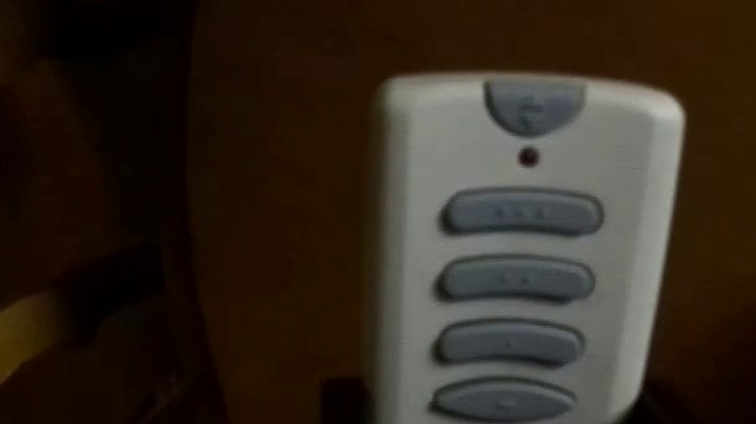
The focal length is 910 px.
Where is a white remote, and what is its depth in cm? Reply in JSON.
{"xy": [530, 160], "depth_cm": 13.1}
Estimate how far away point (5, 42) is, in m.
0.458
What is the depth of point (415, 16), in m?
0.347
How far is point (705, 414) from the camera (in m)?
0.364
